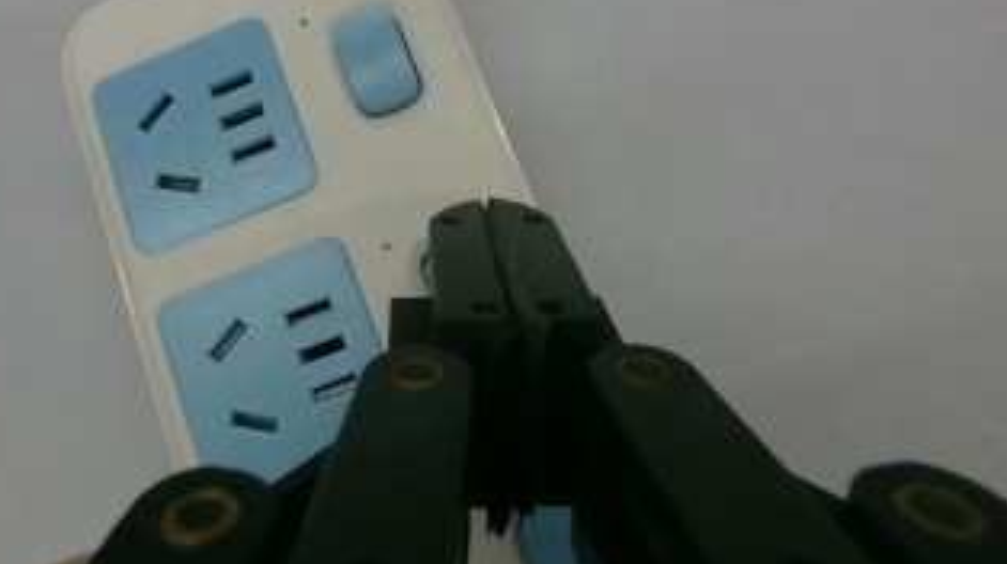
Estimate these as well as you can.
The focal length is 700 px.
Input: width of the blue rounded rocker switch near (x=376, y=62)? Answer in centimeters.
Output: The blue rounded rocker switch near (x=376, y=62) measures 1.2 cm across.
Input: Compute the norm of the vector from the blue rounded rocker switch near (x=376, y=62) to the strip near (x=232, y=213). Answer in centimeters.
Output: The real-world distance between the blue rounded rocker switch near (x=376, y=62) and the strip near (x=232, y=213) is approximately 3.5 cm.
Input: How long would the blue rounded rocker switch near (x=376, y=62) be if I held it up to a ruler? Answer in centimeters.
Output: The estimate for the length of the blue rounded rocker switch near (x=376, y=62) is 1.9 cm.
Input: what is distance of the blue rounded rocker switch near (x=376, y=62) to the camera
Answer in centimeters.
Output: Relative to the camera, the blue rounded rocker switch near (x=376, y=62) sits at a depth of 11.6 cm.
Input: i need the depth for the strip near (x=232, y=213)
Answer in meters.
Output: The estimated depth of the strip near (x=232, y=213) from the camera is 0.117 m.
